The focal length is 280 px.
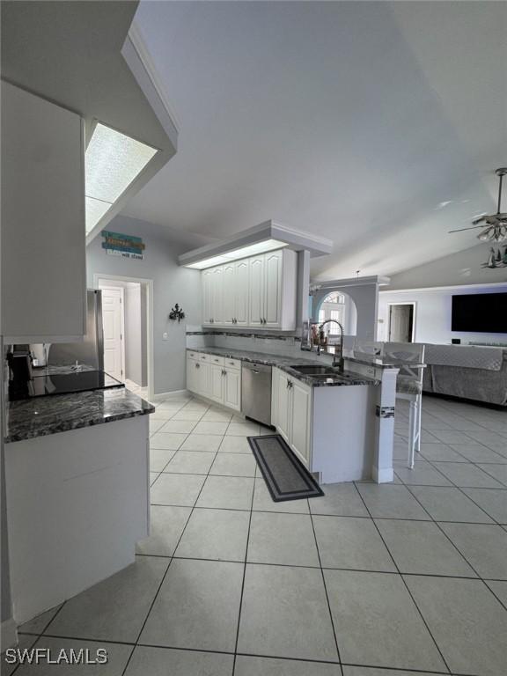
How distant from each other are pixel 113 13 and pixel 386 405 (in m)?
2.62

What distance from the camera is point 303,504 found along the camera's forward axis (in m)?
2.05

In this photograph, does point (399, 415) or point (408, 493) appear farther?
point (399, 415)

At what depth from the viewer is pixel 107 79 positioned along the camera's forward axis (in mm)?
1128

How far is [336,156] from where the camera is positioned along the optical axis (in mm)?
3057

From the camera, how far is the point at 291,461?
2.67 meters

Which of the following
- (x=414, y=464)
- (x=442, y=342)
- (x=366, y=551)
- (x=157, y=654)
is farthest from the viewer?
(x=442, y=342)

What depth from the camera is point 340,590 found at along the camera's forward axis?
1387 mm

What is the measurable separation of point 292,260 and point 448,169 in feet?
7.84

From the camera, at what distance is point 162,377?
189 inches

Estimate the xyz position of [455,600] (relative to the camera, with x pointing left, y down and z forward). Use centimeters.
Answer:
(-98, 127, 135)

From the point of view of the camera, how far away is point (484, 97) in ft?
8.36

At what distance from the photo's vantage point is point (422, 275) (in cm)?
841

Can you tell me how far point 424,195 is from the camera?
14.3 feet

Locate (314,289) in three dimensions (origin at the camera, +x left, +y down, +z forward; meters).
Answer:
(-1.83, -1.47, 8.36)

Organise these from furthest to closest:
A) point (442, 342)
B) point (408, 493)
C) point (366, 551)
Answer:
point (442, 342) → point (408, 493) → point (366, 551)

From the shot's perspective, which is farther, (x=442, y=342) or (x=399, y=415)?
(x=442, y=342)

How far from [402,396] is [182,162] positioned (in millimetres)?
3222

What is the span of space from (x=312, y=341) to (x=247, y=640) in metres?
2.82

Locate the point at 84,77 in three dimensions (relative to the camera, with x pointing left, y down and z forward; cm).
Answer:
(67, -103, 110)

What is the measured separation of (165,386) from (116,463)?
3.53m

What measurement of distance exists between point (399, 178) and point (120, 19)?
3792 mm

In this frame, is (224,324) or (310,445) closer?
(310,445)
